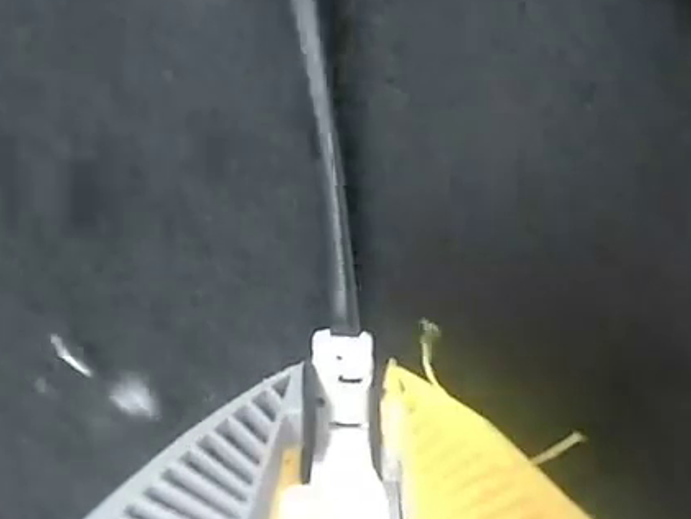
(1) Which sits in front relative to the camera, the point at (260,486) or the point at (43,414)? Reply in plain English.
Solution: The point at (260,486) and the point at (43,414) differ in depth, and the closer of them is the point at (260,486).
(2) What is the true 3D distance from the point at (480,151) to the point at (232,424) (millimeters)? Reply in plain English.
Solution: The actual distance between the point at (480,151) and the point at (232,424) is close to 85 millimeters.
(3) From the viewpoint of this shot, is the point at (232,424) under 200 millimeters away?
Solution: Yes
(4) how far between the point at (260,486) and the point at (594,89)
In millimeters, please. Reply in plain English.
Solution: Measured point to point, the point at (260,486) and the point at (594,89) are 109 millimeters apart.
(5) So how far is the point at (463,158) from the point at (12,353) (millimeters)? Reply in plain English.
Solution: The Euclidean distance from the point at (463,158) to the point at (12,353) measures 126 millimeters.
